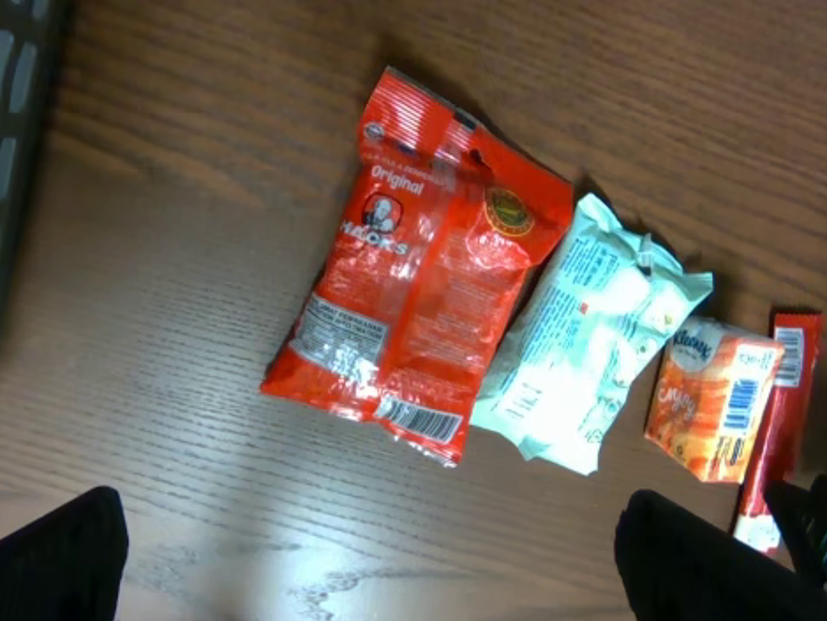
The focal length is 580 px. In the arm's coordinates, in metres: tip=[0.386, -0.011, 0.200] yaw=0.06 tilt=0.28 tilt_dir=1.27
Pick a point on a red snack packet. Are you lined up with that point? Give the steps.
Red snack packet: at (776, 448)
Going straight down, the gripper lands at: (326, 318)
Gap right in the image ≈ 0.257 m
Gap up in the image ≈ -0.083 m
Image right, in the arm's axes = (cos(yaw), sin(yaw)) = (cos(0.06), sin(0.06)) = (0.998, 0.060)
Image up, in the arm's axes = (-sin(yaw), cos(yaw)) = (-0.060, 0.998)
Move = gap right * image right + gap up * image up = 0.257 * (0.998, 0.060) + (-0.083) * (-0.060, 0.998) = (0.261, -0.067) m
Goal = tip + move = (0.386, -0.011) + (0.261, -0.067) = (0.647, -0.078) m
Length of the move = sqrt(0.261^2 + (-0.067)^2) = 0.269 m
Lined up (within 0.02 m)? 0.269 >= 0.02, so no
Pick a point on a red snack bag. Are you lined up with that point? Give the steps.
Red snack bag: at (459, 210)
Going straight down, the gripper lands at: (326, 318)
Gap right in the image ≈ 0.059 m
Gap up in the image ≈ 0.050 m
Image right, in the arm's axes = (cos(yaw), sin(yaw)) = (cos(0.06), sin(0.06)) = (0.998, 0.060)
Image up, in the arm's axes = (-sin(yaw), cos(yaw)) = (-0.060, 0.998)
Move = gap right * image right + gap up * image up = 0.059 * (0.998, 0.060) + 0.050 * (-0.060, 0.998) = (0.056, 0.053) m
Goal = tip + move = (0.386, -0.011) + (0.056, 0.053) = (0.442, 0.042) m
Length of the move = sqrt(0.056^2 + 0.053^2) = 0.077 m
Lined up (within 0.02 m)? 0.077 >= 0.02, so no
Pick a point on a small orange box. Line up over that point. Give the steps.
Small orange box: at (722, 360)
Going straight down, the gripper lands at: (326, 318)
Gap right in the image ≈ 0.186 m
Gap up in the image ≈ -0.018 m
Image right, in the arm's axes = (cos(yaw), sin(yaw)) = (cos(0.06), sin(0.06)) = (0.998, 0.060)
Image up, in the arm's axes = (-sin(yaw), cos(yaw)) = (-0.060, 0.998)
Move = gap right * image right + gap up * image up = 0.186 * (0.998, 0.060) + (-0.018) * (-0.060, 0.998) = (0.187, -0.007) m
Goal = tip + move = (0.386, -0.011) + (0.187, -0.007) = (0.573, -0.018) m
Length of the move = sqrt(0.187^2 + (-0.007)^2) = 0.187 m
Lined up already (within 0.02 m)? 0.187 >= 0.02, so no
